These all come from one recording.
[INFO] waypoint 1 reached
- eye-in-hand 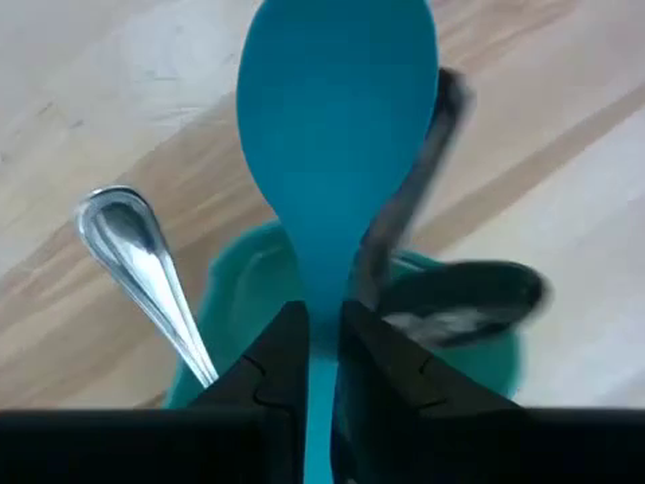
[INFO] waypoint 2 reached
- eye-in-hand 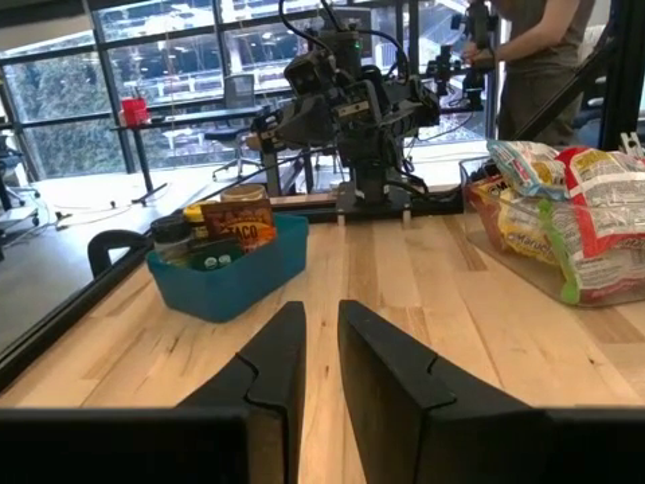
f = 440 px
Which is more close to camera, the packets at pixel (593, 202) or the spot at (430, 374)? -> The spot at (430, 374)
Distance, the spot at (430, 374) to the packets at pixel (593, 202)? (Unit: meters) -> ~0.44 m
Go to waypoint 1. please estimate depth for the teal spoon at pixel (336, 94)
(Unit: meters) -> ~0.09 m
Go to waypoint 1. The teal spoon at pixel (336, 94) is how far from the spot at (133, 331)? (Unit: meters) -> ~0.14 m
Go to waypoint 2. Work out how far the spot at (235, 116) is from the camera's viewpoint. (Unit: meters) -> ~4.37 m
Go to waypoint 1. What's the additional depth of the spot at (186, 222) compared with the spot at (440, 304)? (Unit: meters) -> ~0.04 m
